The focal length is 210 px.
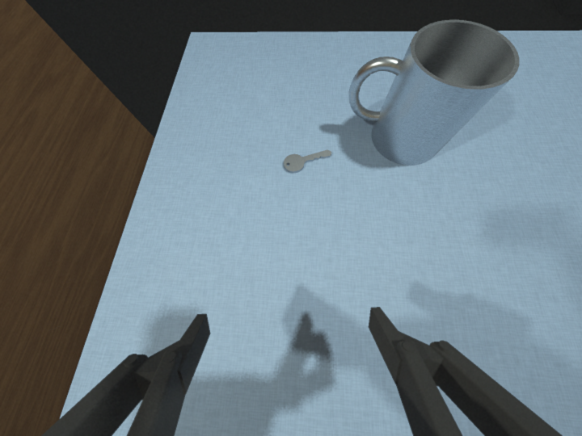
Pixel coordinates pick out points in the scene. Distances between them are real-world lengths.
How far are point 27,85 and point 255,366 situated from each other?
500mm

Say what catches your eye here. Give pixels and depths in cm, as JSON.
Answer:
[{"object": "mug", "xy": [431, 99], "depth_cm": 15.7}, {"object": "key", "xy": [300, 161], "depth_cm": 22.8}]

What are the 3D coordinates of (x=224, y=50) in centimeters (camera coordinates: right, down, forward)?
(-9.6, -24.2, 30.0)

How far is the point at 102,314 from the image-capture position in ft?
0.613

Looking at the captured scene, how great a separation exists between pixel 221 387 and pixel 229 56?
15.26 inches

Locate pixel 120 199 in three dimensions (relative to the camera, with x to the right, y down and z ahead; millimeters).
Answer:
(-388, -43, 473)

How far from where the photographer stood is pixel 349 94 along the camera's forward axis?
0.668ft

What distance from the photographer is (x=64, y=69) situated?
0.354 metres

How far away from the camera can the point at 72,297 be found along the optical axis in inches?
15.06

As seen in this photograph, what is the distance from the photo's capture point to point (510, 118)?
24.2cm

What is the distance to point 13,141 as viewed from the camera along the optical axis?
0.972 feet

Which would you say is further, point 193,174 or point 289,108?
point 289,108

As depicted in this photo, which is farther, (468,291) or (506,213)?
(506,213)

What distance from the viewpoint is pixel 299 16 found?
1808 millimetres

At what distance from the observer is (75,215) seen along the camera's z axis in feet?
1.253

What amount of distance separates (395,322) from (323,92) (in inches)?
10.58

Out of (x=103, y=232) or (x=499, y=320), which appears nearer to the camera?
(x=499, y=320)

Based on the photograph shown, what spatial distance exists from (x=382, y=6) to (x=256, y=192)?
8.393ft
